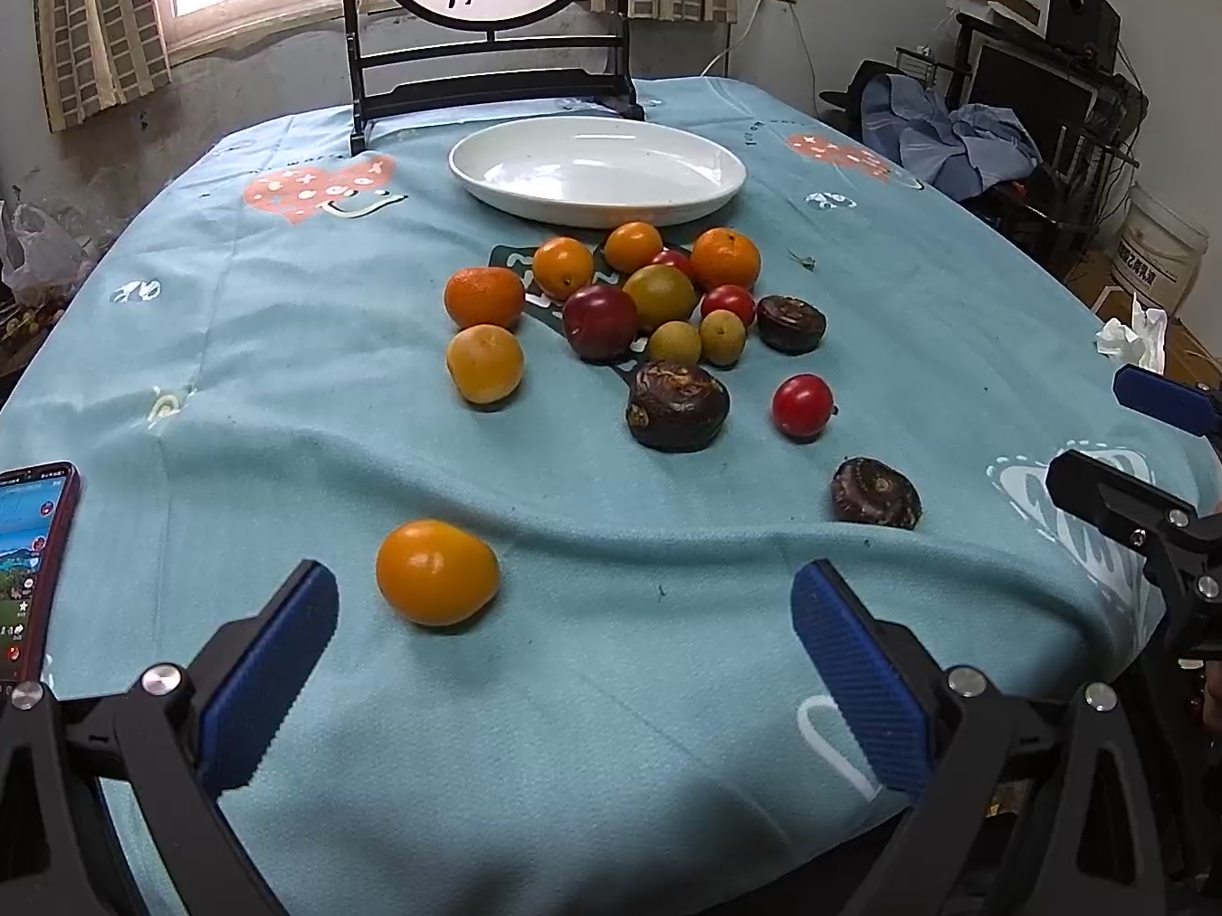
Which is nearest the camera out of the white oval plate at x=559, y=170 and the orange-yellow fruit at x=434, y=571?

The orange-yellow fruit

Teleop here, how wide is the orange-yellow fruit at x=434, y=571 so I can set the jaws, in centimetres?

Roughly 4.0 centimetres

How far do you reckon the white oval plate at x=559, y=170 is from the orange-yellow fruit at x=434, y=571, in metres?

Roughly 0.418 metres

